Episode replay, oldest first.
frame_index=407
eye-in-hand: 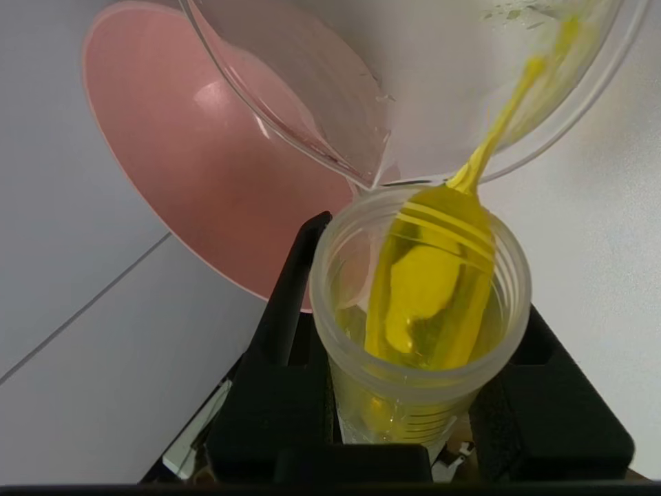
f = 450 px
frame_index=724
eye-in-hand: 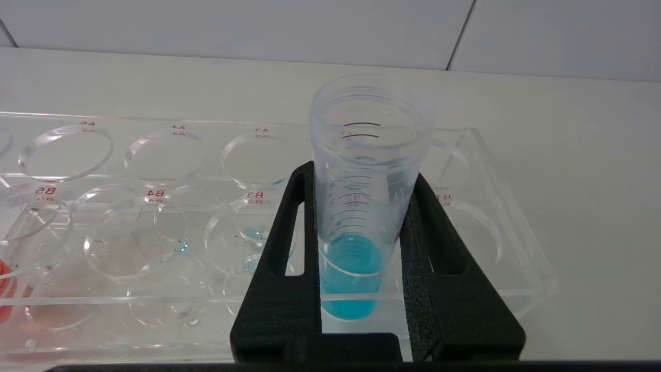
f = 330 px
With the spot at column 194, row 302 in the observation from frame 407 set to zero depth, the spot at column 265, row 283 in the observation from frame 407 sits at -0.251 m.
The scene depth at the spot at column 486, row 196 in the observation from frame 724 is 0.225 m.
